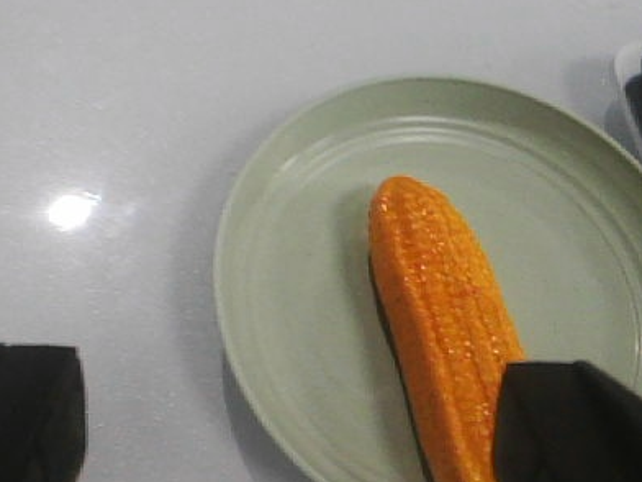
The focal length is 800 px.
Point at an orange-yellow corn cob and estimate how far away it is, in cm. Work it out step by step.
Position in the image: (456, 341)
Endpoints: (400, 367), (516, 334)
Size in the image = √((516 − 400)² + (367 − 334)²) = 121 px
Physical size ≈ 4.3 cm
Distance = focal length × physical size / size in the image = 800 × 4.3 / 121 = 28.4 cm
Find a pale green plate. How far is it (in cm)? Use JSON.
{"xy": [595, 254], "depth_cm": 34.4}
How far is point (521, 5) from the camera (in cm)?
42.3
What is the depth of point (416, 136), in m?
0.357
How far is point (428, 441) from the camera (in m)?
0.275
